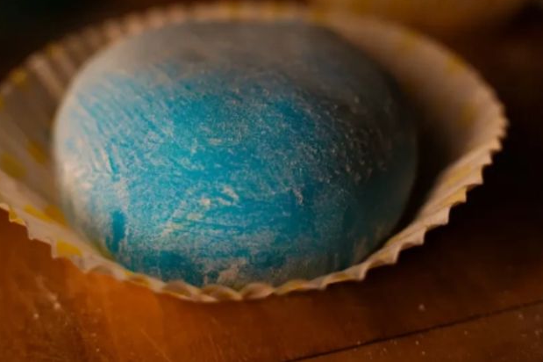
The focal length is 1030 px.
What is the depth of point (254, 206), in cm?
13.1
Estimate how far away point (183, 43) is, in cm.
14.9
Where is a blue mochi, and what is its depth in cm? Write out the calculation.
Location: (235, 153)
Edges: (53, 150), (414, 155)
Apparent size = sqrt((414 - 53)**2 + (155 - 150)**2) = 361 px
Real size ~ 4.8 cm
Distance from the camera = focal length * real size / apparent size = 1030 * 4.8 / 361 = 13.7 cm
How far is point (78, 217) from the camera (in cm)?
14.0
